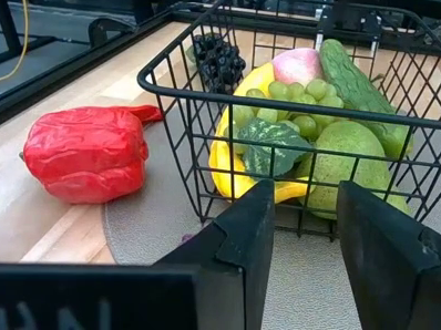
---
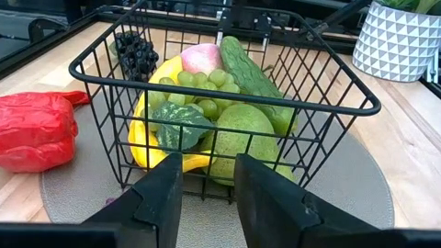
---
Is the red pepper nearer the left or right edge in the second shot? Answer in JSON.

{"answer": "left"}

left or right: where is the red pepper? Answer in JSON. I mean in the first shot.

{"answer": "left"}

